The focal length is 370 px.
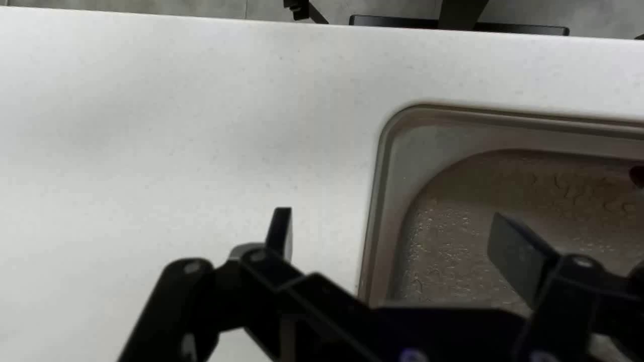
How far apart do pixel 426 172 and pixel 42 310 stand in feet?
1.633

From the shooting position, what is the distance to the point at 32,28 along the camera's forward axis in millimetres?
395

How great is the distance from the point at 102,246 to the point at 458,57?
0.420m

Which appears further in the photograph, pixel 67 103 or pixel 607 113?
pixel 67 103

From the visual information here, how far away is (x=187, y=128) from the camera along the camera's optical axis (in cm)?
36.9

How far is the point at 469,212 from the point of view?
1.600ft

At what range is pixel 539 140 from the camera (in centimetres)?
29.8

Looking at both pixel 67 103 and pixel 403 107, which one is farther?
pixel 67 103

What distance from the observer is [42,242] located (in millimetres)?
446

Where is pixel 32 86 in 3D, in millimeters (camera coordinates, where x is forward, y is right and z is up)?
(408, -322, 107)

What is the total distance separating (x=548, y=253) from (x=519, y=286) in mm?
18

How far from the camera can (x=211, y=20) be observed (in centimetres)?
34.3

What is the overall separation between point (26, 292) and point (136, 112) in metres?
0.294

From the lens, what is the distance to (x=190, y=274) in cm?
10.4

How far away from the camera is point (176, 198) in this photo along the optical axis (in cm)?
38.6

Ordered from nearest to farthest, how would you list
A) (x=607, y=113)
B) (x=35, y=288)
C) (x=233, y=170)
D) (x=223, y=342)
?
(x=607, y=113) → (x=233, y=170) → (x=223, y=342) → (x=35, y=288)

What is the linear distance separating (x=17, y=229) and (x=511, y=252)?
54.4 centimetres

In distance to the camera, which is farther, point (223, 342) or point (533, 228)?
point (533, 228)

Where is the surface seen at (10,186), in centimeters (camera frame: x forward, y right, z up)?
(44.3, -37.5, -0.5)

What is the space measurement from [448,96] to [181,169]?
10.47 inches

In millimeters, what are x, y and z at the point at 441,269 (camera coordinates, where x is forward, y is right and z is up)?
(511, 163, -120)

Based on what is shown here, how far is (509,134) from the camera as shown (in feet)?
0.989

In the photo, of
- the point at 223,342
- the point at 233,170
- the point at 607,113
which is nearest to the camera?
the point at 607,113
